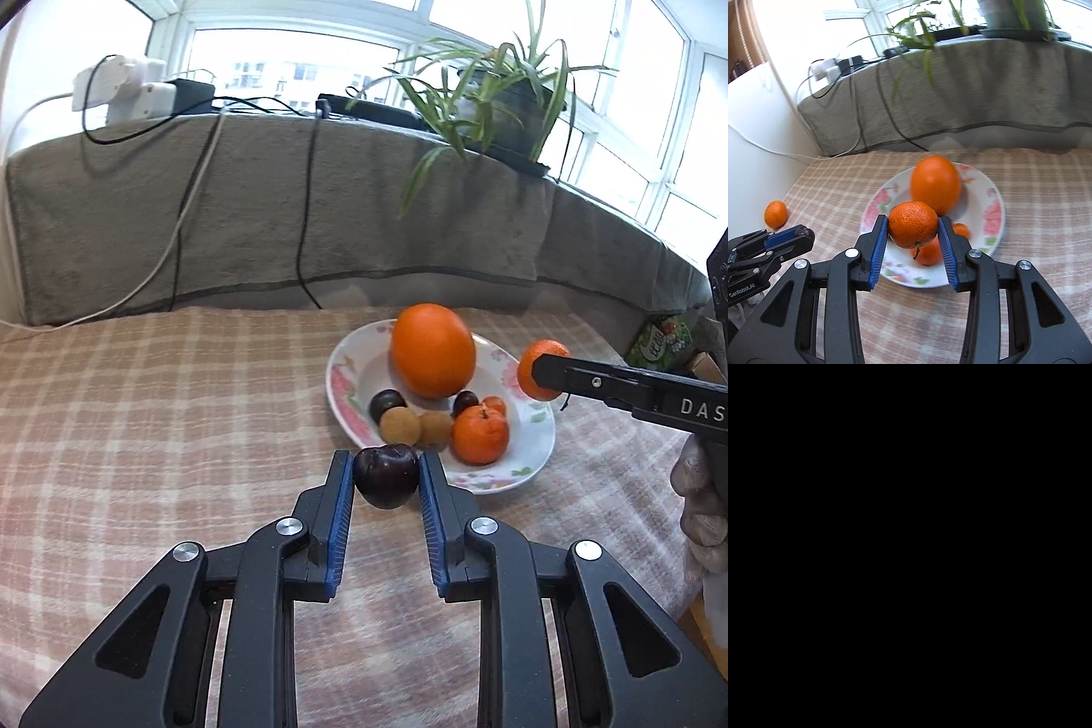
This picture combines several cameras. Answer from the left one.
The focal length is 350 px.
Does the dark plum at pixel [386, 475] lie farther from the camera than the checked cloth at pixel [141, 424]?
no
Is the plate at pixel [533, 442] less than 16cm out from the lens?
no
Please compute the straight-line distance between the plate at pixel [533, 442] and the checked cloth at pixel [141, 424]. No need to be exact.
about 29cm
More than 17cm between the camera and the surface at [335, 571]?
no
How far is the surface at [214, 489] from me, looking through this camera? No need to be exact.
about 19cm
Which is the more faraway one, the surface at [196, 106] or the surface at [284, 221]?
the surface at [284, 221]
